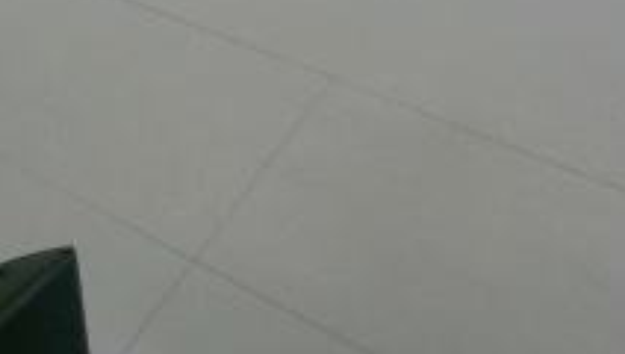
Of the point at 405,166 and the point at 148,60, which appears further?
the point at 148,60

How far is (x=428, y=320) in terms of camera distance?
19.7 centimetres

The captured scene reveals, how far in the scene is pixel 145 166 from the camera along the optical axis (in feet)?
0.797

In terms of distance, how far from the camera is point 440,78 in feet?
0.832

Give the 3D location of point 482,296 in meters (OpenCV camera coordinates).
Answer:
(0.054, 0.038, 0.200)

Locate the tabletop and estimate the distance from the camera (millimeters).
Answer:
(538,78), 249 millimeters

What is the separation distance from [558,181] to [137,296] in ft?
0.489

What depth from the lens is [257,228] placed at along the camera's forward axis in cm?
22.3

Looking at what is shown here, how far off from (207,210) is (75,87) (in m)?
0.087

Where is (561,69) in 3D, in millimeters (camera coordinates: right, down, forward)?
(97, -42, 250)

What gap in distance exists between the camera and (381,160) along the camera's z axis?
0.234 metres

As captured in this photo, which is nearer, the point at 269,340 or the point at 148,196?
the point at 269,340

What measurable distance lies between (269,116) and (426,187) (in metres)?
0.067

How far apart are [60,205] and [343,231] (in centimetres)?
10.4

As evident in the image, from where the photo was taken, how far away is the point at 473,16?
27.2 cm

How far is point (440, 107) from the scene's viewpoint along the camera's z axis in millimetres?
245

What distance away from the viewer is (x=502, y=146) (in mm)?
232

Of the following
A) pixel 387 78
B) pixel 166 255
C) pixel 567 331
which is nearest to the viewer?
pixel 567 331
